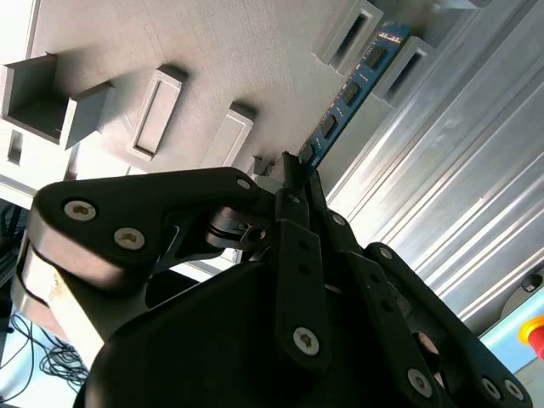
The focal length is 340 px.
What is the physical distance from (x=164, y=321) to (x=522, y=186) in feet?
0.90

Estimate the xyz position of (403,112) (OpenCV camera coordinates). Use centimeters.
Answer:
(8.6, -5.7, 21.7)

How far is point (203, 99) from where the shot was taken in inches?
8.28

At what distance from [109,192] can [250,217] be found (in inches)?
1.73

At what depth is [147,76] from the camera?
20.4 cm

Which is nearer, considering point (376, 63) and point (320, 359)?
point (320, 359)

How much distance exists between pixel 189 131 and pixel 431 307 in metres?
0.18

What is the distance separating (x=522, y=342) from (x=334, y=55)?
0.923ft

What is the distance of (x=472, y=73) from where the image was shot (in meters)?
0.20

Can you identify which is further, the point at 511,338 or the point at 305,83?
the point at 511,338

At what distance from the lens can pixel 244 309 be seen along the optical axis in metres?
0.07

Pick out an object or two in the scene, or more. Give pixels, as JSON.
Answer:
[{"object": "red button", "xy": [535, 333]}]

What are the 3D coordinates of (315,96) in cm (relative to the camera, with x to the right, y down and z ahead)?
(2.8, -6.5, 20.8)

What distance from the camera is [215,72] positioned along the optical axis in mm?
202

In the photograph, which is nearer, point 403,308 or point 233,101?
point 403,308

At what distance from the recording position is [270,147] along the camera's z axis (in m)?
0.23

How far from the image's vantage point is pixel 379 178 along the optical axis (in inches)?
9.53

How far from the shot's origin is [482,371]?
0.09m
